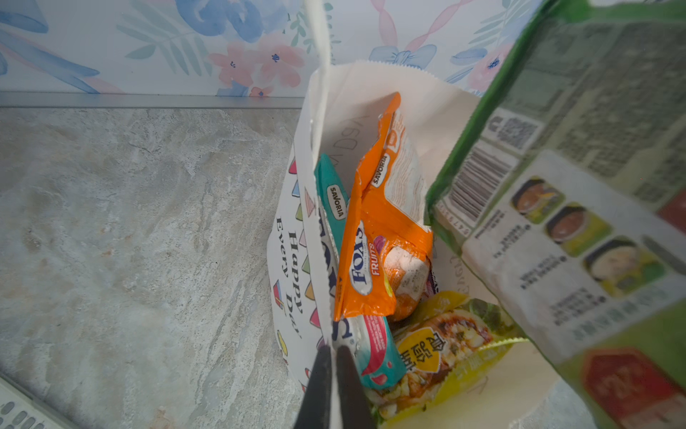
- For the log: distance between the spot at 103,220 and the spot at 252,370, in mm? Reply in plain English.
- approx 254 millimeters
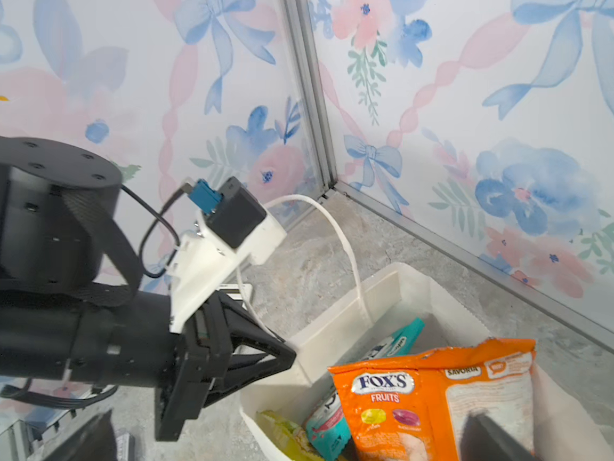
- For the log: distance between the spot at 212,176 and the spot at 584,195, in mm? Reply in plain English.
- approx 543 millimeters
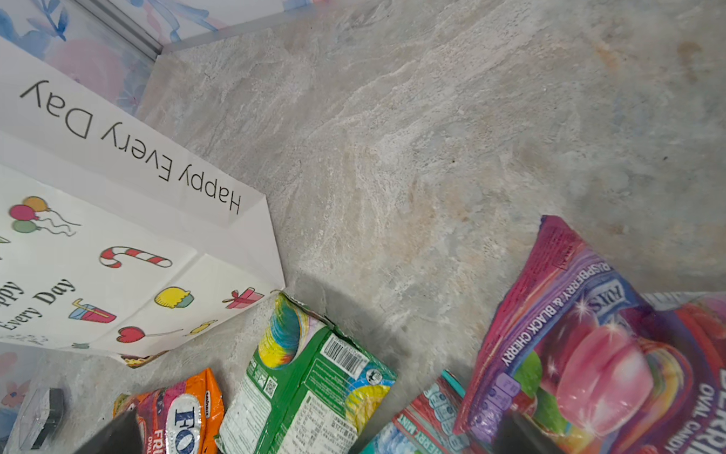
- For the log: distance between the spot at 155,216 and the spot at 97,11, in mm? Reply in plain English.
- approx 595 millimeters
